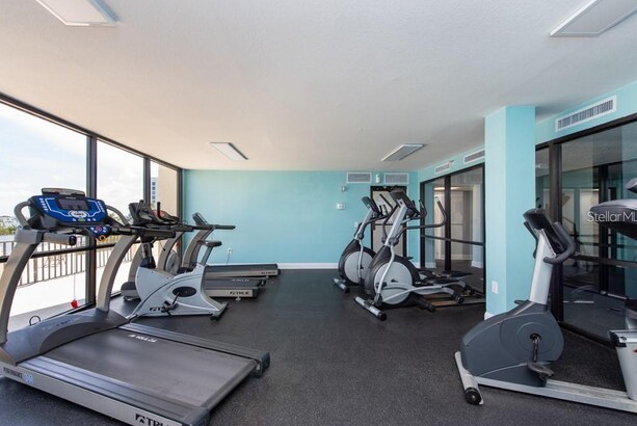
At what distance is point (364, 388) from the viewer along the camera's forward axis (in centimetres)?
188

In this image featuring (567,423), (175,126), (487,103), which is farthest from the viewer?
(175,126)

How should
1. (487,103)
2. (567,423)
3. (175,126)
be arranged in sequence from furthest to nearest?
(175,126) → (487,103) → (567,423)

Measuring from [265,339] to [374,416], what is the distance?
1394 mm

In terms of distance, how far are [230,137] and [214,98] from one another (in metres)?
1.22

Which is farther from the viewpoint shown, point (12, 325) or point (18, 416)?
point (12, 325)

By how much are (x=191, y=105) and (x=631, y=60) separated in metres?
3.80

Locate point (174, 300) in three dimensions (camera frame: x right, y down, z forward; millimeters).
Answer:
(-1876, 1142, 3244)

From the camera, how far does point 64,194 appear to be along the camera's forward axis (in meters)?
2.14

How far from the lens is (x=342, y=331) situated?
9.28 feet

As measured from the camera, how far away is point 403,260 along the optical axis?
3704mm

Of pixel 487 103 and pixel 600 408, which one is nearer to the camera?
pixel 600 408

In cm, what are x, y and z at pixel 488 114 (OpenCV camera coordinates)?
(196, -113, 295)

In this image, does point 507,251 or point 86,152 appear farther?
point 86,152

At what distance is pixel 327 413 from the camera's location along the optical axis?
163 centimetres

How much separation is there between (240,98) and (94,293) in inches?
139

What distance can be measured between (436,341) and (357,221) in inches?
151

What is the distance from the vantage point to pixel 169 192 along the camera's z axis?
5.99 meters

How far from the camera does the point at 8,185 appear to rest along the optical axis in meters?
2.62

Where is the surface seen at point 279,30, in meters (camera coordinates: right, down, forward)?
(-0.25, -1.16, 1.63)

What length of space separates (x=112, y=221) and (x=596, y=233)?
6063mm

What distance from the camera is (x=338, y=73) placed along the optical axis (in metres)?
2.10

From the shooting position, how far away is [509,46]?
1.79 meters
